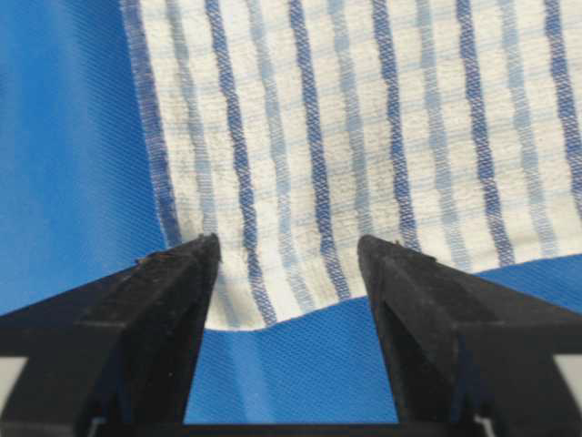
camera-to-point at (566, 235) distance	0.182 metres
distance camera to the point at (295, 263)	0.190 metres
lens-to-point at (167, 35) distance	0.185 metres
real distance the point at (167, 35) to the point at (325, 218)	0.076 metres
